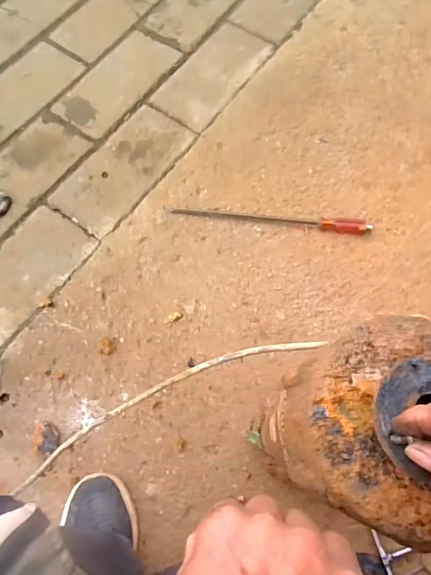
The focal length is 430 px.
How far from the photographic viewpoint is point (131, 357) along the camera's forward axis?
69.4cm

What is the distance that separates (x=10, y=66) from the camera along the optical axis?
88.8 cm

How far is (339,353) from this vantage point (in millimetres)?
313

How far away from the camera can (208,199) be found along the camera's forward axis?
0.803m

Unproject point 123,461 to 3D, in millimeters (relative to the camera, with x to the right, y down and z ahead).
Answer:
(-137, 260, 637)

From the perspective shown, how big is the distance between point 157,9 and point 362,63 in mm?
477

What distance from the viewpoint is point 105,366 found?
2.257 ft

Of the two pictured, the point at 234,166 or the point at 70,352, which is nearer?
the point at 70,352

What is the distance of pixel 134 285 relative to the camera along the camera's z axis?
2.417 feet

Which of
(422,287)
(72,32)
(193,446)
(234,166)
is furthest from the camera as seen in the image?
(72,32)

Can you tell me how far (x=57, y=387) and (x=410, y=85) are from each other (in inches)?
36.30

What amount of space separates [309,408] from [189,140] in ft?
2.203

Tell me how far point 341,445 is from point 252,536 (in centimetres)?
11.8

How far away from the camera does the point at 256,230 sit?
77.9 cm

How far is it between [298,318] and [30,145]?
60.5 cm

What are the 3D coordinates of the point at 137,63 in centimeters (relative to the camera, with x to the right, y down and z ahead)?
(-16.8, -47.9, 91.4)

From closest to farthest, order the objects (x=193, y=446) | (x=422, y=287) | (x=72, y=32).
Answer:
(x=193, y=446) → (x=422, y=287) → (x=72, y=32)

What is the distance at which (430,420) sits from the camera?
0.226 metres

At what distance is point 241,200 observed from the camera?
80.5 cm

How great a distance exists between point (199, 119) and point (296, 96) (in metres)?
0.208

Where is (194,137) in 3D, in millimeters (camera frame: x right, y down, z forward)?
(-41, -300, 850)

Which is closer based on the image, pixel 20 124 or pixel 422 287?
pixel 422 287

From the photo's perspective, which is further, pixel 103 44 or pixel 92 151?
pixel 103 44
